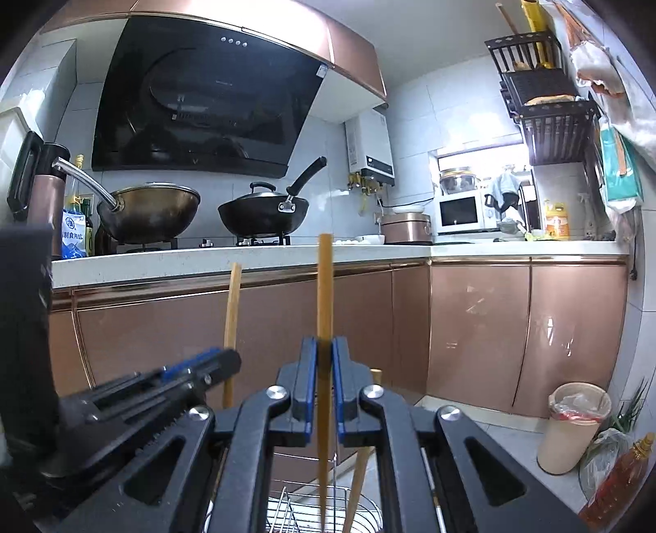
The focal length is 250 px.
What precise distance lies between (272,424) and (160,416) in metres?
0.045

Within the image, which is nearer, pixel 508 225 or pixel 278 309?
pixel 278 309

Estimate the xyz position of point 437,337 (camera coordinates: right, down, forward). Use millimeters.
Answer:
(497, 269, 1006)

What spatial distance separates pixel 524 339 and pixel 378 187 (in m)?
1.279

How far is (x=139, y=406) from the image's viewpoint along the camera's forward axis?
7.2 centimetres

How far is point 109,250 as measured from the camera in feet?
2.034

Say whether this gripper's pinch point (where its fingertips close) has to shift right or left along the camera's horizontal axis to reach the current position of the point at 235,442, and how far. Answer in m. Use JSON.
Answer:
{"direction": "left", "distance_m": 0.025}

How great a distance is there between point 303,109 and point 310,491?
1439 mm

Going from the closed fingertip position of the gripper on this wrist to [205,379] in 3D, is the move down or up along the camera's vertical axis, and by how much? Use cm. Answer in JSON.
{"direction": "down", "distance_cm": 1.9}

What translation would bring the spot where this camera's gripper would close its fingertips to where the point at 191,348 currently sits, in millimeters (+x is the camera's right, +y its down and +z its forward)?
(-245, 96, 271)

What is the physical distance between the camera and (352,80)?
932 mm

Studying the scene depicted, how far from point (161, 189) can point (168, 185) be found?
0.020m

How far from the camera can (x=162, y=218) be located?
20.57 inches

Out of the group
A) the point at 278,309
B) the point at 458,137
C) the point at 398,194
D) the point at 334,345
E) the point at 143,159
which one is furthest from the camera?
the point at 398,194

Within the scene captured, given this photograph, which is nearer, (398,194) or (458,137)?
(458,137)

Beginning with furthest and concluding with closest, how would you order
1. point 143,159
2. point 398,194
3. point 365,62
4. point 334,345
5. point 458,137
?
1. point 398,194
2. point 458,137
3. point 365,62
4. point 143,159
5. point 334,345

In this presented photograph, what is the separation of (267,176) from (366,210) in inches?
28.87

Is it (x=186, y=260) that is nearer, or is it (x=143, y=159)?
(x=186, y=260)

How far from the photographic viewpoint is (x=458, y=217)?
1.344 meters

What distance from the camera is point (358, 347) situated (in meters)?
0.705

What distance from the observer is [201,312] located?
415 millimetres

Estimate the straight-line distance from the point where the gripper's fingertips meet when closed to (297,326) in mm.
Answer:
442

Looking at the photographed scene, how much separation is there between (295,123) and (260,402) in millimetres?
1127

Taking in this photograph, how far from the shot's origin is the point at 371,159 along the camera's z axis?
140.0cm

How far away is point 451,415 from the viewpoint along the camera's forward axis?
0.062m

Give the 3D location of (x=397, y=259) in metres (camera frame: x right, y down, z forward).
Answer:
(0.246, -0.056, 0.832)

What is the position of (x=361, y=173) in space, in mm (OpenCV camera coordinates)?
(217, -616, 1411)
